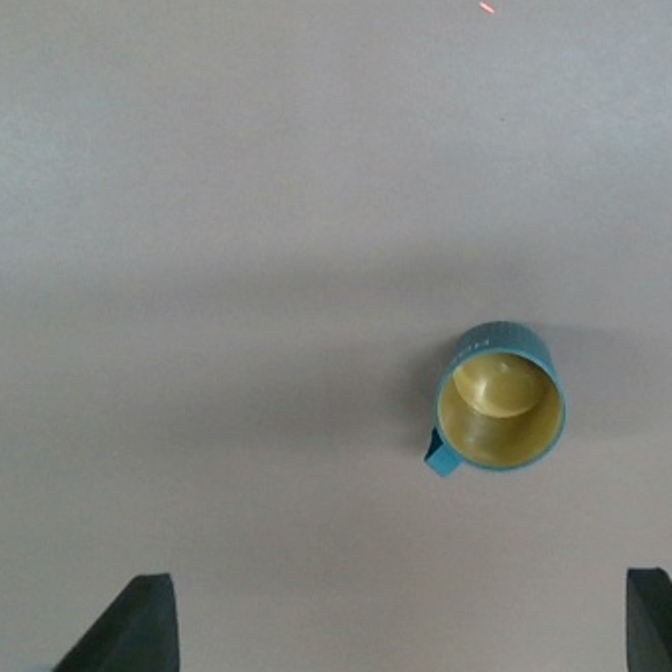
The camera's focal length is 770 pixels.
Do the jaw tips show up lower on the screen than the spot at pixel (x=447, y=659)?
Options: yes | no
no
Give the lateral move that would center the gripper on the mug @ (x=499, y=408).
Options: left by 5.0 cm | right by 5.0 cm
right by 5.0 cm
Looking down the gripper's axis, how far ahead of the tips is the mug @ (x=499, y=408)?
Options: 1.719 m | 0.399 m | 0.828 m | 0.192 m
0.399 m
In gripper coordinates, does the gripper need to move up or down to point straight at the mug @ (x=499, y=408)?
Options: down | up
down
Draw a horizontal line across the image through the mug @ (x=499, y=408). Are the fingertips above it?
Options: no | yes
no
